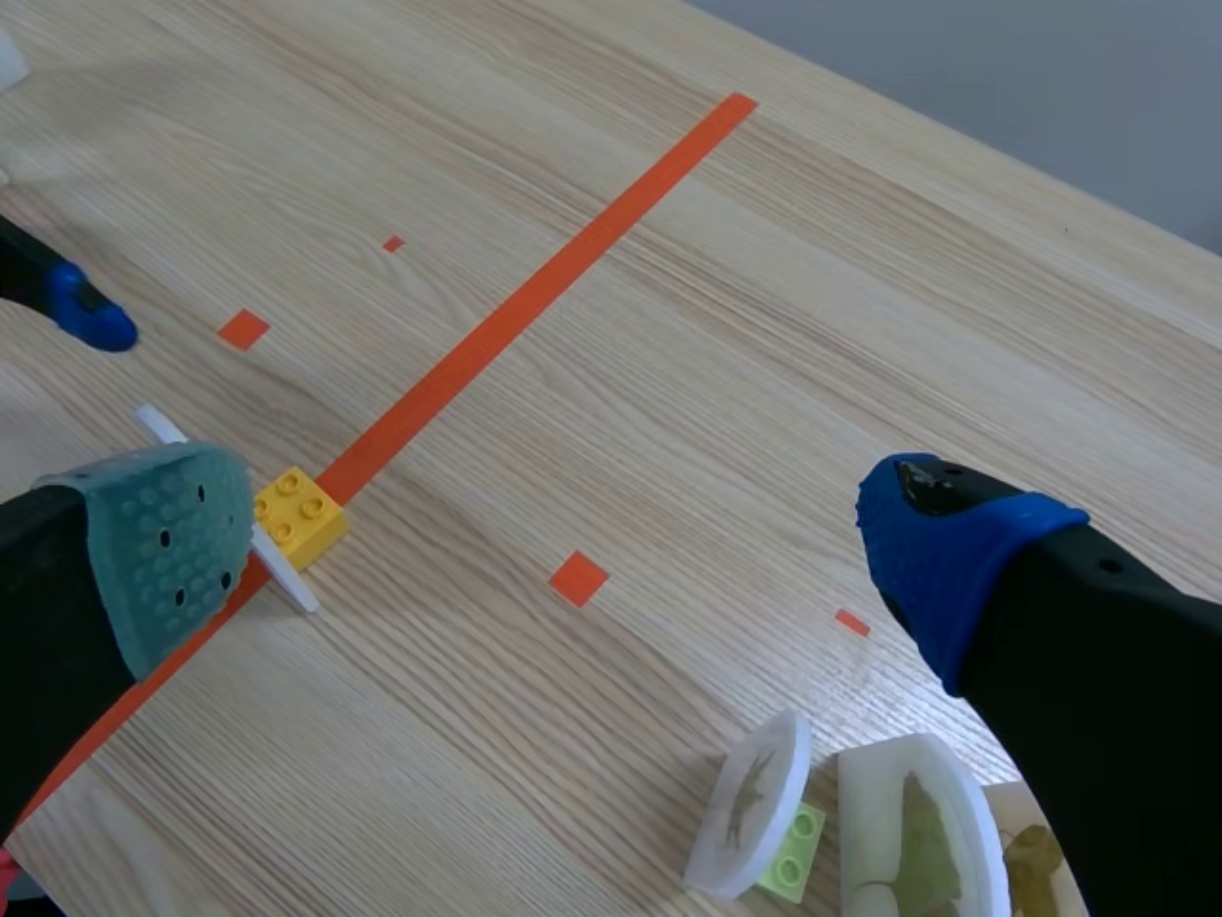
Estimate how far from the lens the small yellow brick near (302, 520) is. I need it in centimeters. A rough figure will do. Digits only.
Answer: 32
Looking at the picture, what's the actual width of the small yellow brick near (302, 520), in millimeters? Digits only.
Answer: 28
